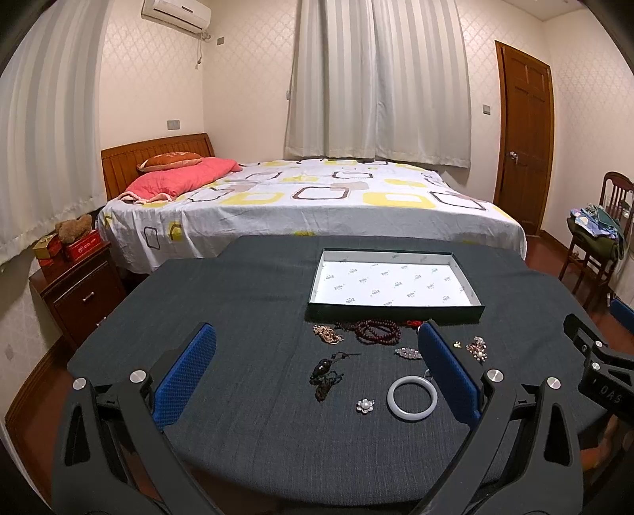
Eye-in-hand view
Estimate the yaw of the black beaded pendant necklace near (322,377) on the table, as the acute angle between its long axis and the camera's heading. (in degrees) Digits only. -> 38
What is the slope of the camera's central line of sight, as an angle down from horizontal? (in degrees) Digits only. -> 29
